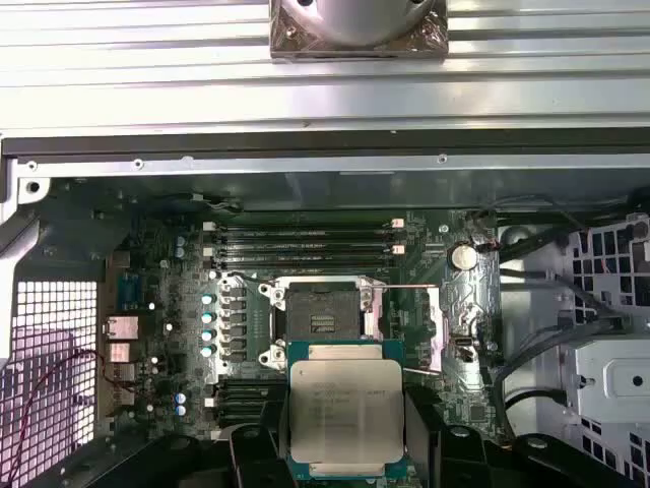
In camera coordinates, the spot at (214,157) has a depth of 18.3 centimeters.
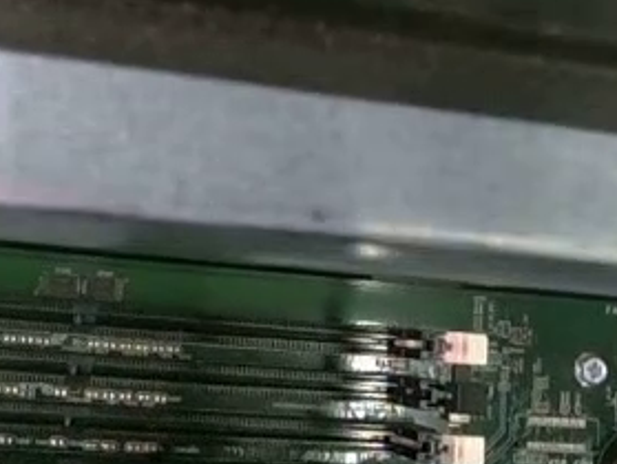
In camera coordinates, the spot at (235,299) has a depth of 18.8 centimeters.
